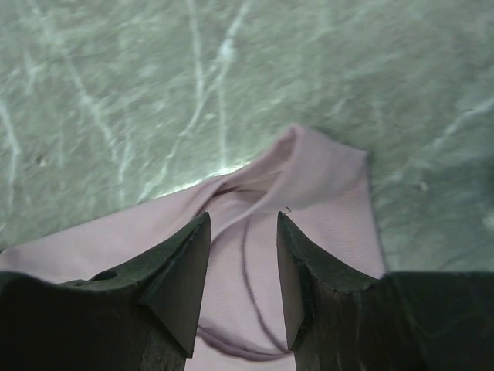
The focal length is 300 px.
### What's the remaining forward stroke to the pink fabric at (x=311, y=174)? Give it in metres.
Around 0.068 metres.

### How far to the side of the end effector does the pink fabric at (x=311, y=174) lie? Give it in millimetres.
Right: 48 millimetres.

